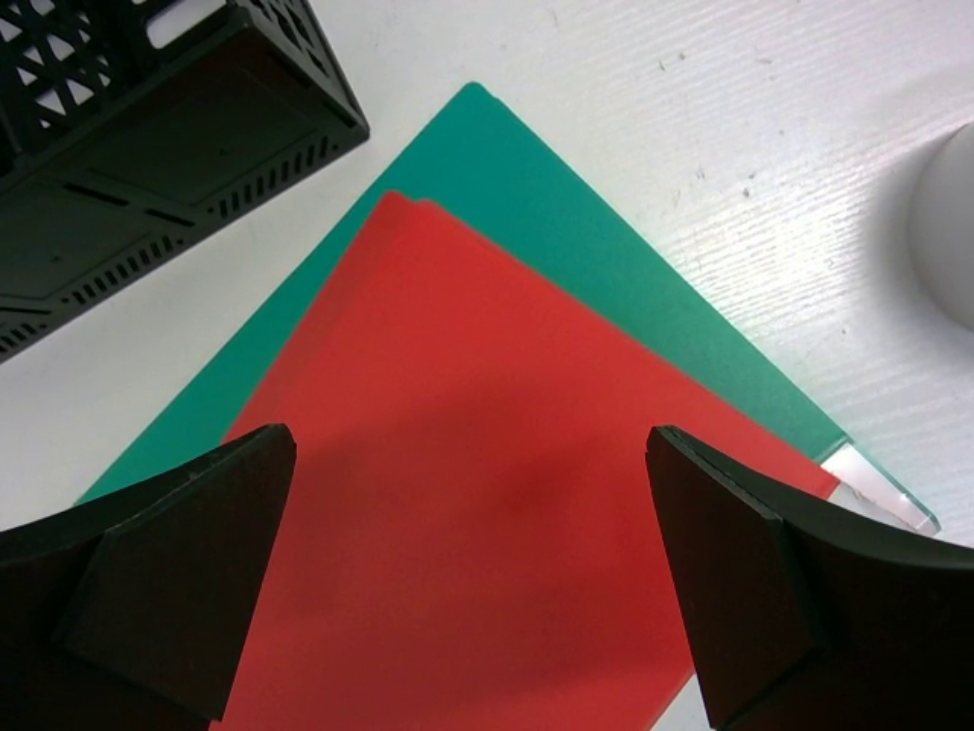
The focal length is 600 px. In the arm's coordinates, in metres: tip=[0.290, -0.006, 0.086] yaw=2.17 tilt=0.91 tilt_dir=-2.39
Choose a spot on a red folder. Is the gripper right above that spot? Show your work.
Red folder: at (467, 574)
Spot straight below the gripper: (516, 419)
Offset right in the image ≈ -0.019 m
Offset up in the image ≈ -0.060 m
Image right, in the arm's axes = (cos(yaw), sin(yaw)) = (cos(2.17), sin(2.17)) = (-0.564, 0.826)
Image up, in the arm's axes = (-sin(yaw), cos(yaw)) = (-0.826, -0.564)
Move = offset right × image right + offset up × image up = -0.019 × (-0.564, 0.826) + (-0.060) × (-0.826, -0.564) = (0.060, 0.018) m
New position = tip + move = (0.290, -0.006) + (0.060, 0.018) = (0.350, 0.012) m
Length of the move = √(0.060² + 0.018²) = 0.063 m
Lined up (within 0.02 m)? 0.063 ≥ 0.02, so no
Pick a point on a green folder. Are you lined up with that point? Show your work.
Green folder: at (478, 163)
Spot straight below the gripper: (516, 419)
Offset right in the image ≈ -0.016 m
Offset up in the image ≈ 0.103 m
Image right, in the arm's axes = (cos(yaw), sin(yaw)) = (cos(2.17), sin(2.17)) = (-0.564, 0.826)
Image up, in the arm's axes = (-sin(yaw), cos(yaw)) = (-0.826, -0.564)
Move = offset right × image right + offset up × image up = -0.016 × (-0.564, 0.826) + 0.103 × (-0.826, -0.564) = (-0.076, -0.071) m
New position = tip + move = (0.290, -0.006) + (-0.076, -0.071) = (0.214, -0.077) m
Length of the move = √((-0.076)² + (-0.071)²) = 0.104 m
Lined up (within 0.02 m)? 0.104 ≥ 0.02, so no
